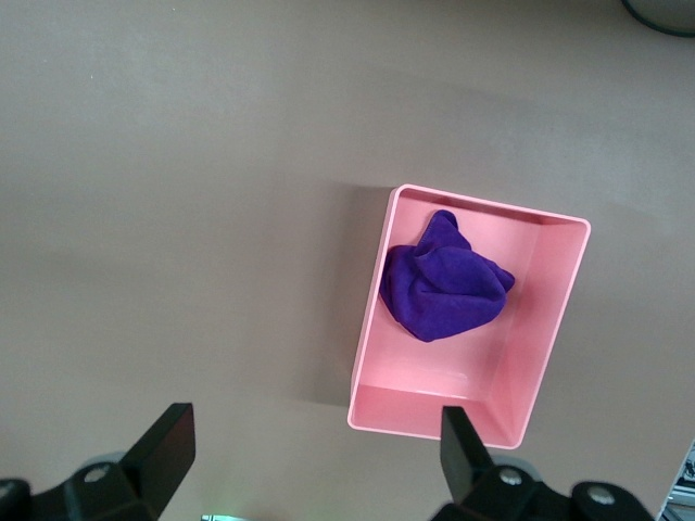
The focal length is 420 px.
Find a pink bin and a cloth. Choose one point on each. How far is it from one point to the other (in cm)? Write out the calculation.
Pink bin: pixel (485, 369), depth ≈ 64.6 cm
Cloth: pixel (440, 288), depth ≈ 57.0 cm
Difference across the image ≈ 15.7 cm
Depth difference = 64.6 − 57.0 = 7.6 cm
Straight-line distance = √(difference across the image² + depth difference²) = √(15.7² + 7.6²) = 17.4 cm
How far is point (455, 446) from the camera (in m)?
0.128
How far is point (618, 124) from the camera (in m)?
0.571
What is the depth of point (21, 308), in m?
0.592
